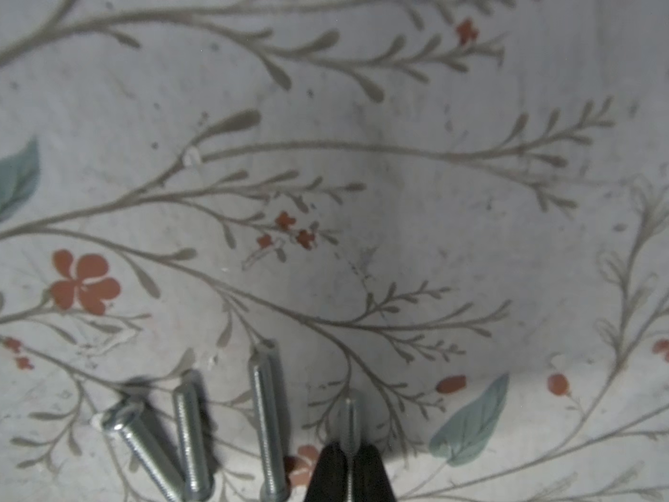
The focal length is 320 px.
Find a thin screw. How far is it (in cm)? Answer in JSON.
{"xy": [121, 421], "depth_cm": 8.3}
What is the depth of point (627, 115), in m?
0.07
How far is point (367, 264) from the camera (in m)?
0.08
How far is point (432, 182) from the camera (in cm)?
7.2
